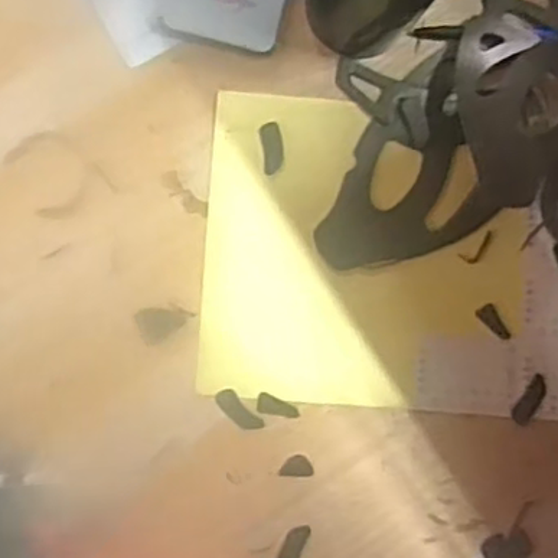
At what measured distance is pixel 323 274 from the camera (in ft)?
1.895

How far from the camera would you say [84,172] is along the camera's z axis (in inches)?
21.63

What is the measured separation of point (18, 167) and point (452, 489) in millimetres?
352

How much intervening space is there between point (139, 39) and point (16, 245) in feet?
0.520

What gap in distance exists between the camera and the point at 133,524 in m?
0.544

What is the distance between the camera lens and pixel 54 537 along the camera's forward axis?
53.6 cm

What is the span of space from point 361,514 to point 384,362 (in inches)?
3.85

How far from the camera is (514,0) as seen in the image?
0.598 metres

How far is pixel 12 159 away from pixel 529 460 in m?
0.393

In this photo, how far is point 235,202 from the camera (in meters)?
0.569

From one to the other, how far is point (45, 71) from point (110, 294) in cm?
15.5

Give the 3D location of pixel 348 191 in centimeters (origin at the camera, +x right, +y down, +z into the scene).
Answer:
(4.7, -6.0, 58.1)

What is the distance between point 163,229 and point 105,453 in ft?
0.484

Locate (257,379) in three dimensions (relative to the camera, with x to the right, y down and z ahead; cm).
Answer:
(-1.5, 6.6, 57.0)

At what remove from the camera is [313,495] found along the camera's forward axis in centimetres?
57.1

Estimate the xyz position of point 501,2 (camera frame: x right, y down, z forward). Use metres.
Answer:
(0.155, -0.194, 0.598)

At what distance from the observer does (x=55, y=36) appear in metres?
0.546

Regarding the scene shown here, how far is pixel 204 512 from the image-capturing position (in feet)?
1.829
